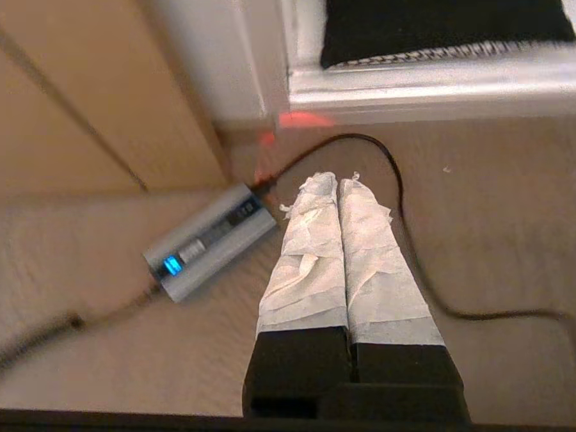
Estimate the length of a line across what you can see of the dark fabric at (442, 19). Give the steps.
Real span ≈ 41.2 cm
Edge pixels: (327, 19), (568, 19)
Span in the image = 568 − 327 = 241 px
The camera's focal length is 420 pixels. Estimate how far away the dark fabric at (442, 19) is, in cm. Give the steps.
Depth = focal length × real span / span in the image = 420 × 41.2 / 241 = 71.8 cm
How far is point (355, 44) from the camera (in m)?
0.73
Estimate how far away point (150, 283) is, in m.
0.75
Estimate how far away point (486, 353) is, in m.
0.66
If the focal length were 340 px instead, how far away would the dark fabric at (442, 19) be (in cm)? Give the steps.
Depth = focal length × real span / span in the image = 340 × 41.2 / 241 = 58.1 cm
